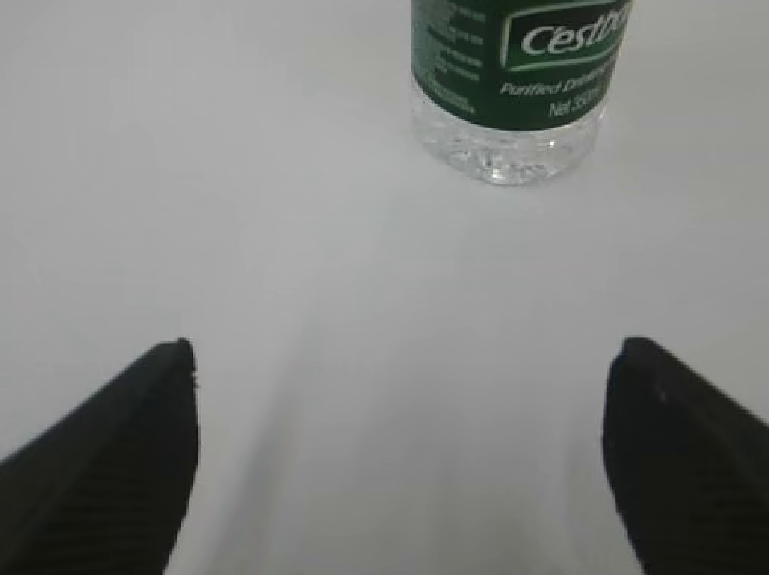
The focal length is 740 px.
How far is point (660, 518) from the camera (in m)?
0.09
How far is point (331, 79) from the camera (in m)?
0.25
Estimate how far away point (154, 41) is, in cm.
26.8
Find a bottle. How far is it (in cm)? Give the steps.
Pixel: (534, 26)
Edges: (411, 30), (626, 30)
Span in the image = 626 - 411 = 215 px
Physical span ~ 5.5 cm
Distance = focal length * physical span / span in the image = 740 * 5.5 / 215 = 18.9 cm
